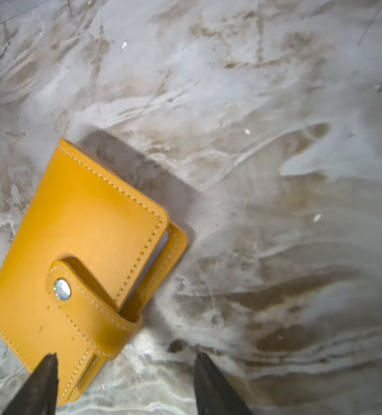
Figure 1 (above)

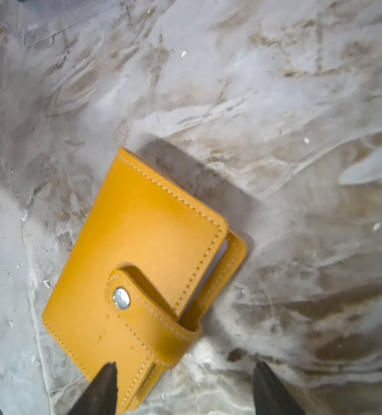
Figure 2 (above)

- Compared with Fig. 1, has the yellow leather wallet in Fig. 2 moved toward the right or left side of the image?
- right
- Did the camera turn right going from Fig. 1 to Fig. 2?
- no
